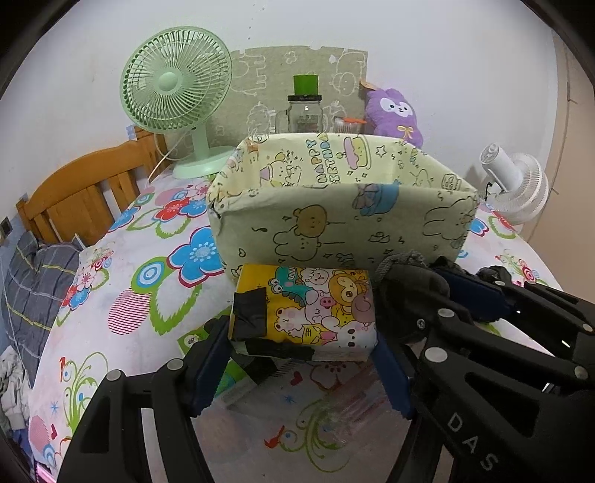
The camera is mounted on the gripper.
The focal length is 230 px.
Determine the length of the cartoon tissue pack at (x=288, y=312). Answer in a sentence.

It measures roughly 73 mm.

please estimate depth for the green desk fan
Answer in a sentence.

The green desk fan sits about 250 mm away.

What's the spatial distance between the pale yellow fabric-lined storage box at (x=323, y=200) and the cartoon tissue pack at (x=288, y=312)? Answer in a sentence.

I get 63 mm.

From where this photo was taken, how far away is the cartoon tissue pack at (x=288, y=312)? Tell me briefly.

111 mm, roughly.

